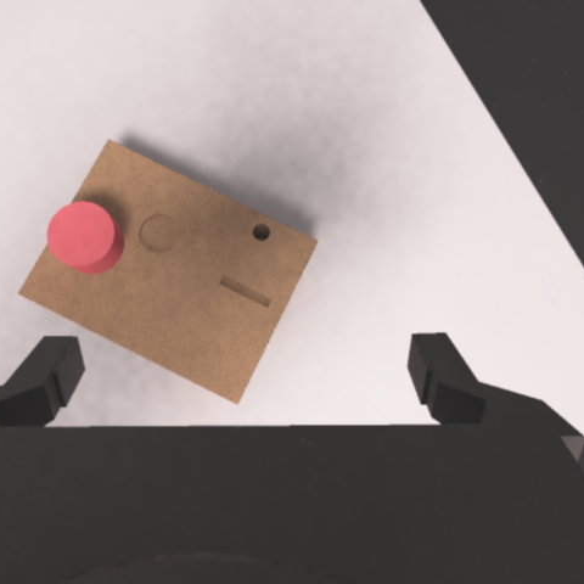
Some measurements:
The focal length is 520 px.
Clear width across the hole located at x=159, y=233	1 in
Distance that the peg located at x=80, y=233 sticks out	1 in
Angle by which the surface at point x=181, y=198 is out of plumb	90 deg
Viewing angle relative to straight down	10 deg
